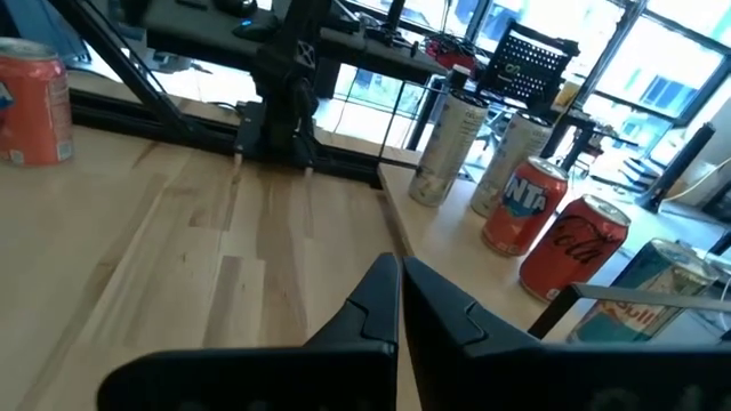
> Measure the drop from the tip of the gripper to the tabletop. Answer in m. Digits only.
0.224
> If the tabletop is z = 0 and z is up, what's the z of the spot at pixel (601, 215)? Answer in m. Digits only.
0.172
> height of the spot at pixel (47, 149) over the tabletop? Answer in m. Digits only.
0.025
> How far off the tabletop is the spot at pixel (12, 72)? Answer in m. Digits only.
0.104
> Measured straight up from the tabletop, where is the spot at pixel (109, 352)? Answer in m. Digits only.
0.000
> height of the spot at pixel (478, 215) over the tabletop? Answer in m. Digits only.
0.048
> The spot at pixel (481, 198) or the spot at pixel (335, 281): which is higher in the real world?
spot at pixel (481, 198)
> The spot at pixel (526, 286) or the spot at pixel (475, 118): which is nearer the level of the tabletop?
spot at pixel (526, 286)
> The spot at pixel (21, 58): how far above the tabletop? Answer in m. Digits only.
0.117
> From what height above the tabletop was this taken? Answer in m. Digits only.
0.290
